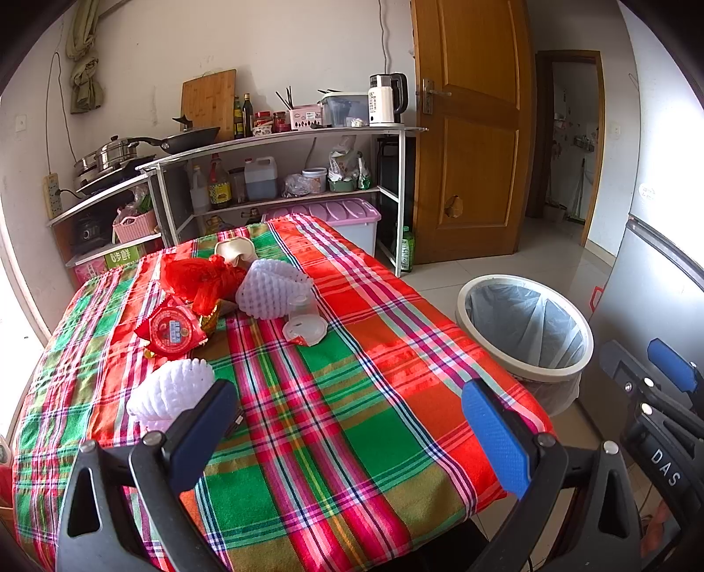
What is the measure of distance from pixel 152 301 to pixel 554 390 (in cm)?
57.9

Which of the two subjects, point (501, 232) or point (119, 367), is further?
point (501, 232)

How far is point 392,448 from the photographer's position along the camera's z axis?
17.0cm

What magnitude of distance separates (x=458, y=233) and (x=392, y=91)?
2.746 feet

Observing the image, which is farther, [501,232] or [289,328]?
[501,232]

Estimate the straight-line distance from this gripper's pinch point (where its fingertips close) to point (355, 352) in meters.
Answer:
0.115

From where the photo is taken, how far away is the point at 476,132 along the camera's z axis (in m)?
1.057

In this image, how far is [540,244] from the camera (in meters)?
1.732

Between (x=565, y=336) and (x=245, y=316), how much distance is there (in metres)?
0.506

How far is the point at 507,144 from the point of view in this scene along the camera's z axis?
1.111 meters

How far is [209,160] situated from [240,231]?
0.897m

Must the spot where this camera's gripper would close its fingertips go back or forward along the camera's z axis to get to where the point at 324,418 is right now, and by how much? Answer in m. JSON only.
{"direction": "forward", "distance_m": 0.060}

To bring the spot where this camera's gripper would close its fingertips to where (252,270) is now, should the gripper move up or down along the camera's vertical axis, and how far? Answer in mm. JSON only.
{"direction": "up", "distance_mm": 65}

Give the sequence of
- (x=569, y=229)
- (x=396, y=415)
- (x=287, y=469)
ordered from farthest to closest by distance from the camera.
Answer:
(x=569, y=229), (x=396, y=415), (x=287, y=469)

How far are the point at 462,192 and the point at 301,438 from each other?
1405 millimetres

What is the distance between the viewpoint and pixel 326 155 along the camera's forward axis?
1314mm

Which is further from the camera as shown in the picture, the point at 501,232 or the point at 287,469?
the point at 501,232

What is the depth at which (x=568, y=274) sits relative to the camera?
53.83 inches

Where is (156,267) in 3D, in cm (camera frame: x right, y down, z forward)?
(-36.3, -6.6, 41.7)

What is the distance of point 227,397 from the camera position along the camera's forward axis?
0.097 m

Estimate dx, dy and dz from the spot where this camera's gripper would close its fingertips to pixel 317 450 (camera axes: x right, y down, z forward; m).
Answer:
(-0.021, 0.069, 0.039)

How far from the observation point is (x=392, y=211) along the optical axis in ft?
4.282

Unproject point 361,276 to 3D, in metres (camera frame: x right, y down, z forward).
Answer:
(0.017, -0.033, 0.355)

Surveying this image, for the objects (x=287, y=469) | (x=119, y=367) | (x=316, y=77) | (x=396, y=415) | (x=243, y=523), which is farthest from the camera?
(x=316, y=77)

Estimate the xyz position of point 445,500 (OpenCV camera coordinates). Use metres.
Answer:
(0.063, 0.127, 0.133)

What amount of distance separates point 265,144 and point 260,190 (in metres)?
0.264

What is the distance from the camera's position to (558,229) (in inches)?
82.84
